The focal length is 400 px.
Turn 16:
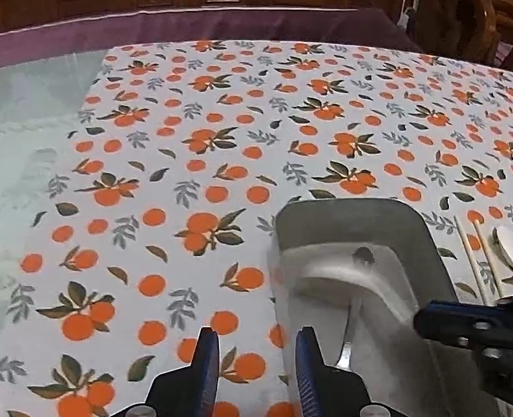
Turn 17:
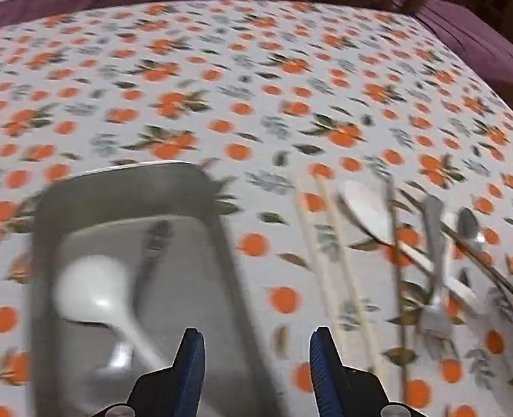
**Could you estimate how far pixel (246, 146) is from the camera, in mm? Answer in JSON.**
{"result_mm": 367}

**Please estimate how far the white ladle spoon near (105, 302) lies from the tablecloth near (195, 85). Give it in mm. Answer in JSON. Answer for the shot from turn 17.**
{"result_mm": 278}

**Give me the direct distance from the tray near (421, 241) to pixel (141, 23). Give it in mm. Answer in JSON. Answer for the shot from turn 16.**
{"result_mm": 1025}

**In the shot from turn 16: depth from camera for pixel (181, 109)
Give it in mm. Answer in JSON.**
{"result_mm": 487}

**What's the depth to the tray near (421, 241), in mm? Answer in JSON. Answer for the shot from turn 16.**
{"result_mm": 298}

